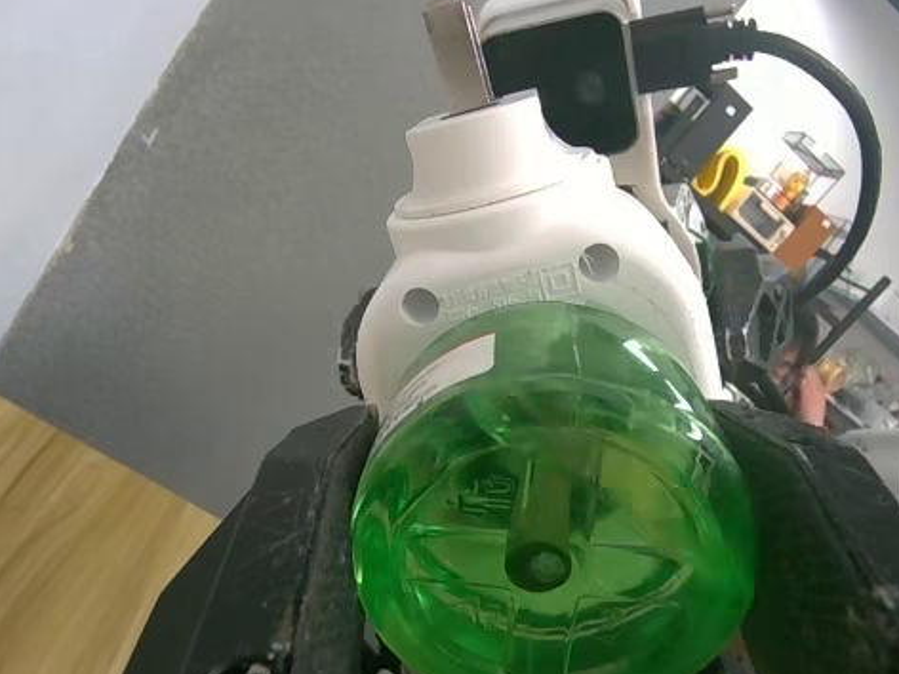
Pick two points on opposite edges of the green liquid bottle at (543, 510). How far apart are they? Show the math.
Actual size ≈ 4.2 cm
Edges: (355, 510), (749, 510)
Apparent size = 749 - 355 = 394 px
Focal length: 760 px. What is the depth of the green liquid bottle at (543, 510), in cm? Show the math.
Depth = focal length * actual size / apparent size = 760 * 4.2 / 394 = 8.1 cm
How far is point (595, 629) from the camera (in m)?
0.082
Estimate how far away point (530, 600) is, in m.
0.082
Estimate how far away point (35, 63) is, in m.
0.396
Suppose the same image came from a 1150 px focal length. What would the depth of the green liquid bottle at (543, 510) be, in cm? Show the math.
Depth = focal length * actual size / apparent size = 1150 * 4.2 / 394 = 12.3 cm
